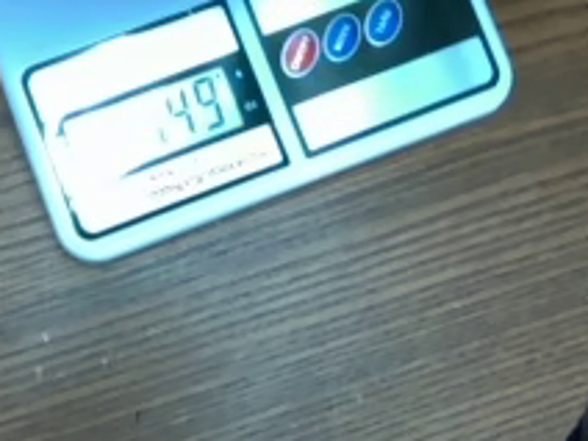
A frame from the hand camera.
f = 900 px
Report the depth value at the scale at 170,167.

272mm

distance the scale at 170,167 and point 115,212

22mm

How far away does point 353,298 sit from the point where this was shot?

293mm

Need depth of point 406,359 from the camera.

293mm

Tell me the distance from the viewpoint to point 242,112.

278mm

